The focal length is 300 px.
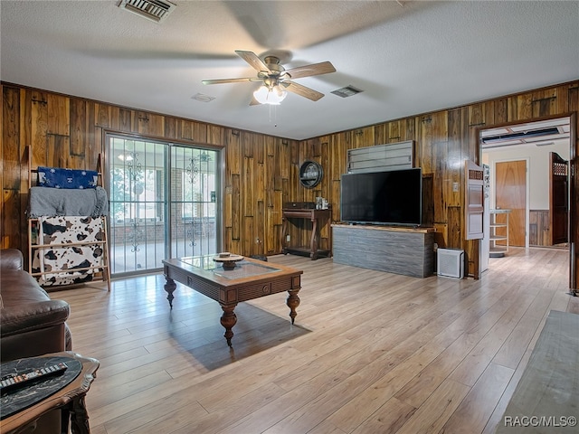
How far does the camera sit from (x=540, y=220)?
7465mm

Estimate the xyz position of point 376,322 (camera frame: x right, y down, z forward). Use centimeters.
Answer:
(81, 97, 281)

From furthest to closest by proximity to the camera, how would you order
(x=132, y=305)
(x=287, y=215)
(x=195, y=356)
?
(x=287, y=215), (x=132, y=305), (x=195, y=356)

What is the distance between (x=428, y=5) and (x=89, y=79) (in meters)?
3.50

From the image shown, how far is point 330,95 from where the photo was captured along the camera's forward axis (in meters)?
4.01

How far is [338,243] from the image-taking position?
5.62m

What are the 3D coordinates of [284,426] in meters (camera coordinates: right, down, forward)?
(-0.02, 1.04, 1.51)

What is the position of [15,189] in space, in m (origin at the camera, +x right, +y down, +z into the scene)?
(-3.36, -0.34, 3.74)

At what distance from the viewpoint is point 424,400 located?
171 centimetres

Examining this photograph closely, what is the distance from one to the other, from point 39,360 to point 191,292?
8.98ft

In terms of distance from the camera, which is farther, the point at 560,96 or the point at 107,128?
the point at 107,128

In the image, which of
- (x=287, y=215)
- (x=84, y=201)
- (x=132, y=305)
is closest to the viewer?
(x=132, y=305)

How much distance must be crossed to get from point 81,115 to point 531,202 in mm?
9559

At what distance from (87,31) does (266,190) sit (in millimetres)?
4112

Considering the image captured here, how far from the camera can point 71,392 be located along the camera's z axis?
3.10ft

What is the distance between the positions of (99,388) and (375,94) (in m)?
4.07

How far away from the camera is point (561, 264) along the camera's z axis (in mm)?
5391

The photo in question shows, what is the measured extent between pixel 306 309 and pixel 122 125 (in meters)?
3.73

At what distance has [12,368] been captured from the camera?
3.36 feet

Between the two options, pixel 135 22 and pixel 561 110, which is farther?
pixel 561 110

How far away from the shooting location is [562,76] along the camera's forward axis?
338 cm

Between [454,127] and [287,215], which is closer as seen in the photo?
[454,127]

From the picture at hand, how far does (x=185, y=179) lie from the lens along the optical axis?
5.20 m
